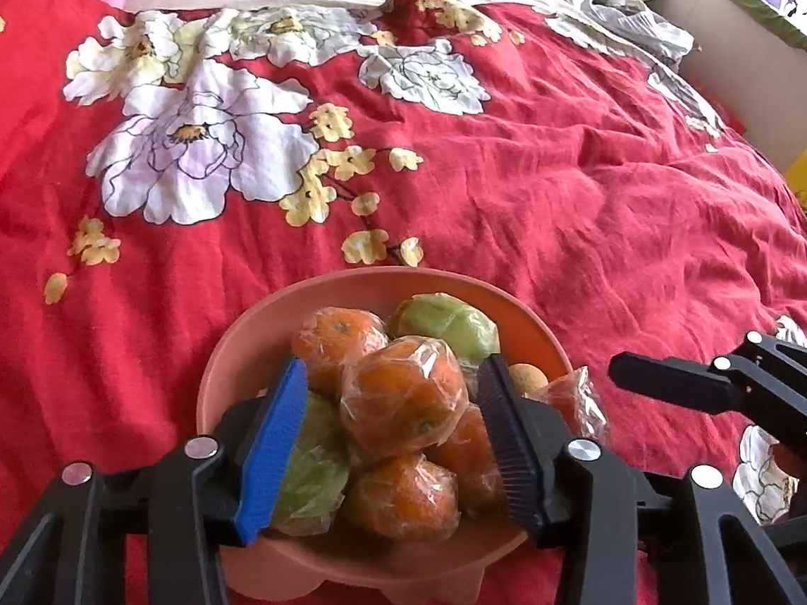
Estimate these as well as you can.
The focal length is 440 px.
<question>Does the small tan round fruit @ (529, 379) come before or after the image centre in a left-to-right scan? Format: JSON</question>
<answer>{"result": "after"}</answer>
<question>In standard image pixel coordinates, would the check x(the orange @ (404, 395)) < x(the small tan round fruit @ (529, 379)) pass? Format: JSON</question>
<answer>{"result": "yes"}</answer>
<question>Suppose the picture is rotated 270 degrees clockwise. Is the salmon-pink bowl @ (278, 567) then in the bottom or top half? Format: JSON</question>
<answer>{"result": "bottom"}</answer>
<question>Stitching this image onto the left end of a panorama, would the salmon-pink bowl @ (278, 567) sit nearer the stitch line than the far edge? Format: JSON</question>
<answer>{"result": "no"}</answer>
